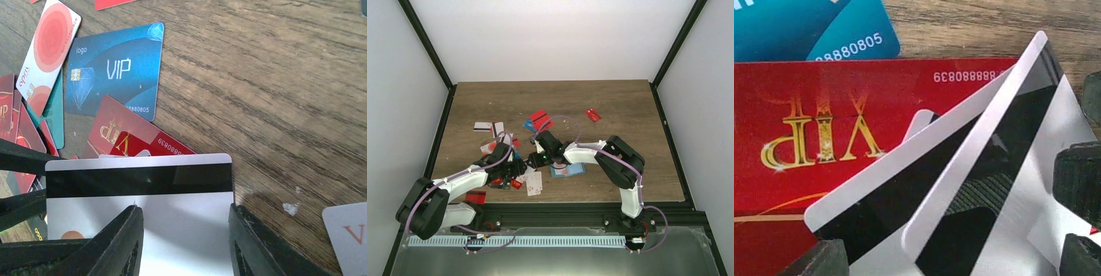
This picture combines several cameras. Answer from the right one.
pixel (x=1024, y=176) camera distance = 4.3 inches
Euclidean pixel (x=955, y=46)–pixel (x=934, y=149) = 1.2 inches
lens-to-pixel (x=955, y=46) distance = 4.3 inches
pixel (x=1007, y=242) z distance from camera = 3.9 inches
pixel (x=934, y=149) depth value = 4.2 inches
